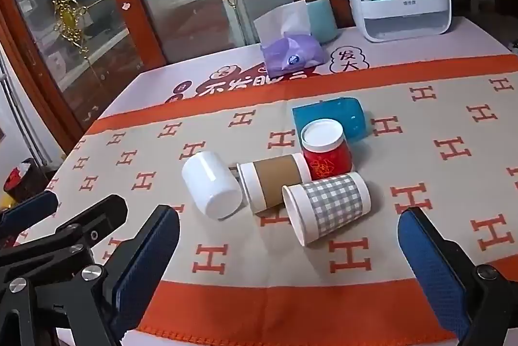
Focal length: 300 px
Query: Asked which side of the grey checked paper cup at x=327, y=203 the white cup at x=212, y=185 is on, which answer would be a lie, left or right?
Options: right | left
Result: right
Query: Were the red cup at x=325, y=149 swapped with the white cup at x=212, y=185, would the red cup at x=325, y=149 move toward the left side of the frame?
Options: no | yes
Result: yes
